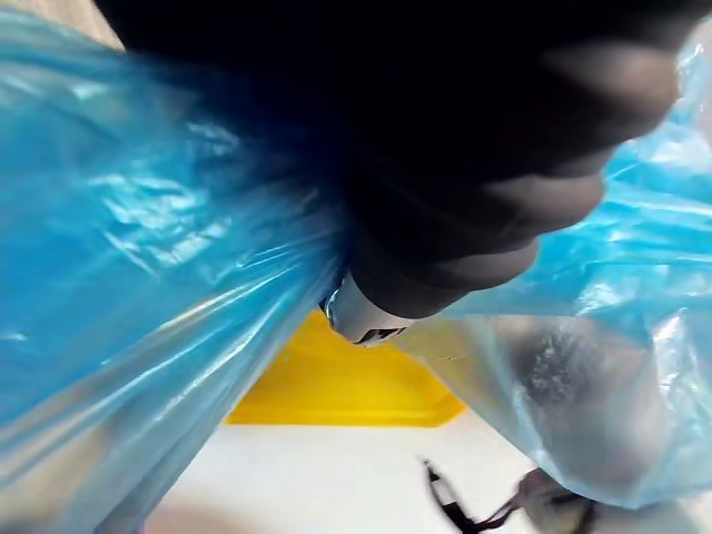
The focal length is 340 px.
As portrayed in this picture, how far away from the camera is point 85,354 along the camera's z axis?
0.220 feet

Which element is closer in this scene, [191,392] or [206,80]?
[206,80]

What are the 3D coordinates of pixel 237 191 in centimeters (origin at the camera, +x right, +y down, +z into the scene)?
(-2.9, -2.0, 7.7)

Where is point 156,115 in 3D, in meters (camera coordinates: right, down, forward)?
(-0.040, -0.031, 0.065)

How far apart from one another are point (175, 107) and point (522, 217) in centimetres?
6.8

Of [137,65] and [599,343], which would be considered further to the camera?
[599,343]

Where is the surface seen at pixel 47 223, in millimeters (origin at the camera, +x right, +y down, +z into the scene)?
(-59, -10, 62)

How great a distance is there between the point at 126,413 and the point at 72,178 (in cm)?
4.9

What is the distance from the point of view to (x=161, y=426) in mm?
79

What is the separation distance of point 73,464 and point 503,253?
0.092 m

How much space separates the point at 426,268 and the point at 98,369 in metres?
0.071

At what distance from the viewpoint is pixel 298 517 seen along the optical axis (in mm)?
412

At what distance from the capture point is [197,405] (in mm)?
85

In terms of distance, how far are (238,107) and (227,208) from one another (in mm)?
22

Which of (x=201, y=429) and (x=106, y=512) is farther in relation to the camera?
(x=201, y=429)

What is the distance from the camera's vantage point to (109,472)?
68 mm

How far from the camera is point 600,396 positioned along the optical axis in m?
0.147

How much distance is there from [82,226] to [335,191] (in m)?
0.051

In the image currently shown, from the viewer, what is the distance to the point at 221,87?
6.2 centimetres

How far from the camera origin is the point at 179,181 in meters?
0.072

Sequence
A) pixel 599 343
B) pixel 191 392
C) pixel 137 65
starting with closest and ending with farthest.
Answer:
pixel 137 65
pixel 191 392
pixel 599 343

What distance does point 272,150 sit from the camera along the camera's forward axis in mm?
73

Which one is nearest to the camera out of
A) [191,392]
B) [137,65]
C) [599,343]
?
[137,65]
